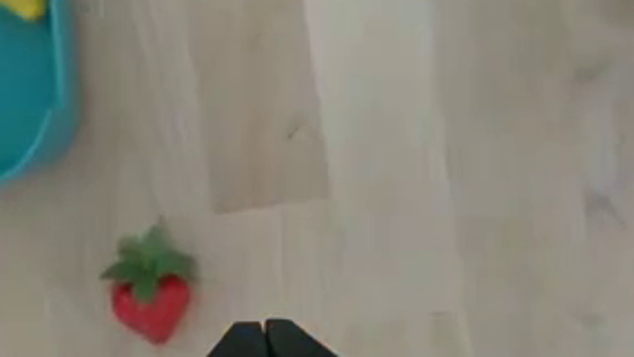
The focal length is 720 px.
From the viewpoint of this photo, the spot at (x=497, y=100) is 0.293 metres away.
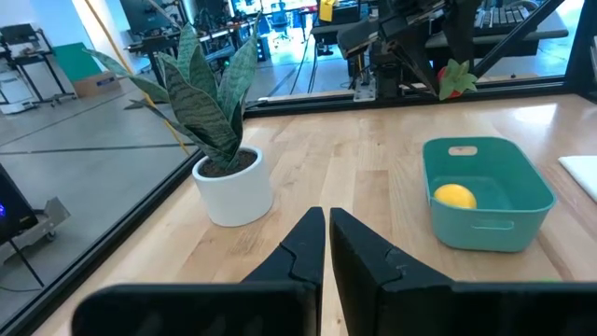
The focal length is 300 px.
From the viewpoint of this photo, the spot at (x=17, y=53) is 4.637 metres away.
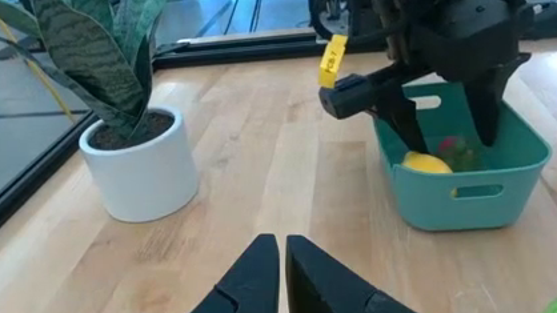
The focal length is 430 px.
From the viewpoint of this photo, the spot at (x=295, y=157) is 0.448 metres away.
